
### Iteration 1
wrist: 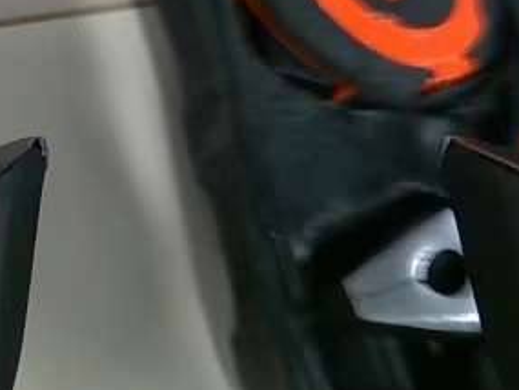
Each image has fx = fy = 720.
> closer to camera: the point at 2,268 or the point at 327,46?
The point at 2,268 is closest.
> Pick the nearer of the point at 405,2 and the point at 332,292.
The point at 332,292 is nearer the lens.
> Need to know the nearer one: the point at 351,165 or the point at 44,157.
The nearer one is the point at 44,157.

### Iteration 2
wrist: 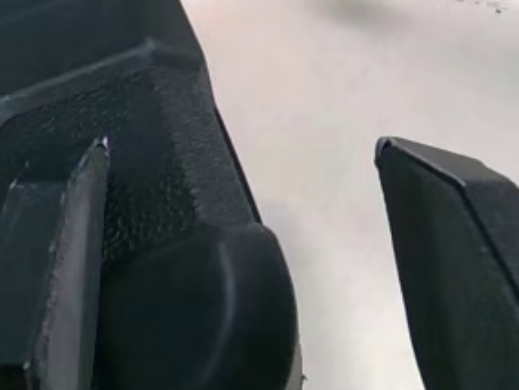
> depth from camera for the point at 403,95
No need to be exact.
I'd estimate 176 mm.
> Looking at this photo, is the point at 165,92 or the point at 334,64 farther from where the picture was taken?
It would be the point at 334,64.
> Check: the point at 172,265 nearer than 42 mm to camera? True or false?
false
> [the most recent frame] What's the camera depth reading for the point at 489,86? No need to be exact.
I'd estimate 178 mm.
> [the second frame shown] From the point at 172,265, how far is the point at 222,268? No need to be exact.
Roughly 7 mm.
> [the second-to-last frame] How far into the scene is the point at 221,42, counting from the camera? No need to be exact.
The depth is 118 mm.
